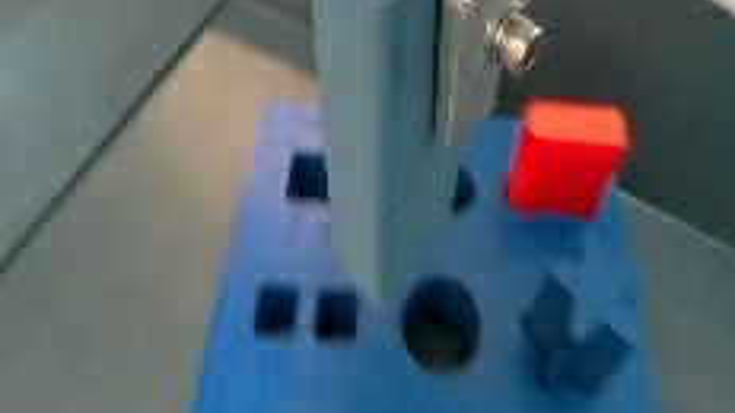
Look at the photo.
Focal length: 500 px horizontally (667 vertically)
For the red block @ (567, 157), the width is 5.3 cm.
